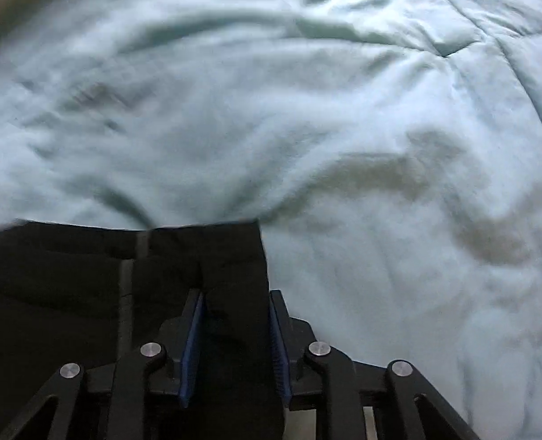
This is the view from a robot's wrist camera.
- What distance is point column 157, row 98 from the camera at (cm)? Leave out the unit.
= 16.8
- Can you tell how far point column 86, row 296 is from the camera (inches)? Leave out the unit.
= 4.9
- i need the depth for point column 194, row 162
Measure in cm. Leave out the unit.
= 15.8
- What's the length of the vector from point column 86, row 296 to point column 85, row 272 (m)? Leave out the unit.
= 0.014
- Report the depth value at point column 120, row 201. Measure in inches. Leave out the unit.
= 6.3
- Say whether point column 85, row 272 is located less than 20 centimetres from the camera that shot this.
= Yes.
